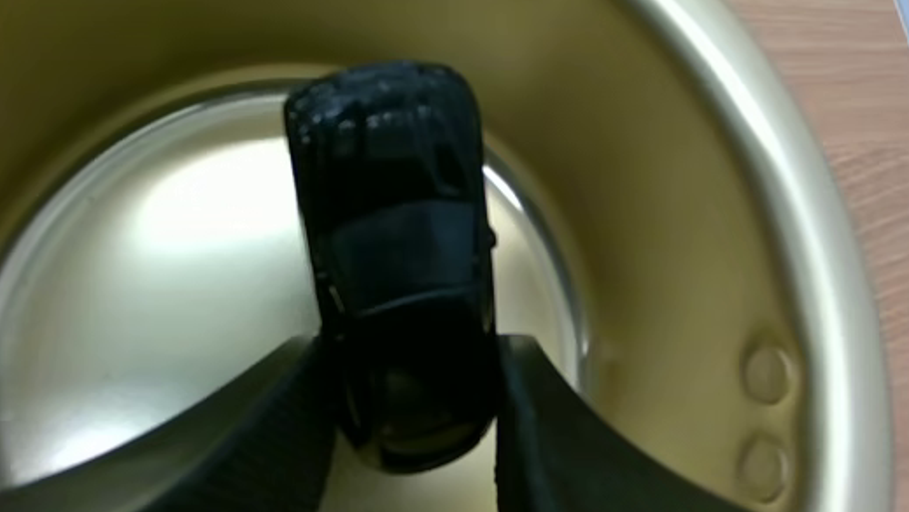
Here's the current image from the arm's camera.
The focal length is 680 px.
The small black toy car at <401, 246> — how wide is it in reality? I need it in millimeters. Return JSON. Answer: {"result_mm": 26}
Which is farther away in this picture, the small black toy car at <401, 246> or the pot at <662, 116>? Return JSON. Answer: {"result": "pot"}
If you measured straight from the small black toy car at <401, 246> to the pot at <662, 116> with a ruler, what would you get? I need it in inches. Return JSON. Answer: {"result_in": 2.1}
